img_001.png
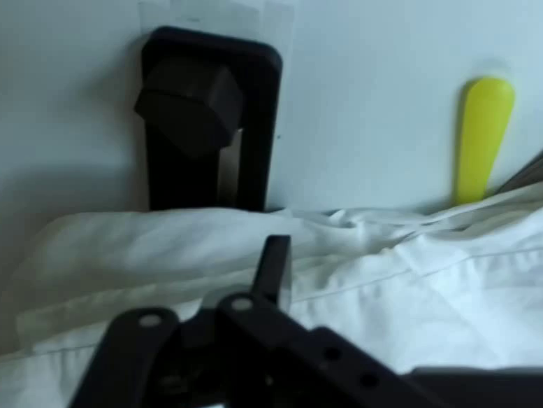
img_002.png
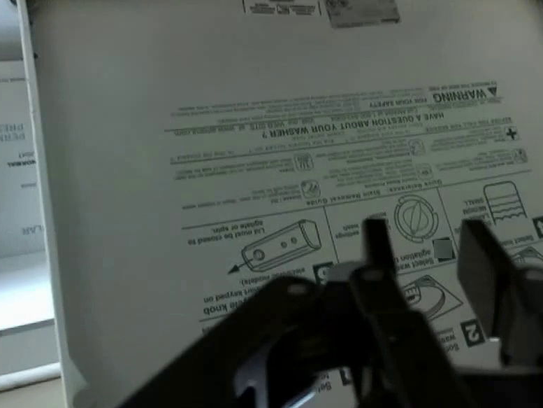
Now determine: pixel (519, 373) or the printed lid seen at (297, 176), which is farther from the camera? The printed lid seen at (297, 176)
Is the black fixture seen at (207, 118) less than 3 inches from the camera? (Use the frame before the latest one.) No
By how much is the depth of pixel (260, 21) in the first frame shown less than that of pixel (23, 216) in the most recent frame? 7.1 inches
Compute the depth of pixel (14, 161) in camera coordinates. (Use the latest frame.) 16.0 inches
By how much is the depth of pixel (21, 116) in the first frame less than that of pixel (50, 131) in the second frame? 4.1 inches
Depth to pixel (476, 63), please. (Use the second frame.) 19.5 inches
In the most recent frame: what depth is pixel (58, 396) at 24.4 inches
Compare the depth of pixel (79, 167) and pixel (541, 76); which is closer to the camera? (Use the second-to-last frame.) Pixel (541, 76)
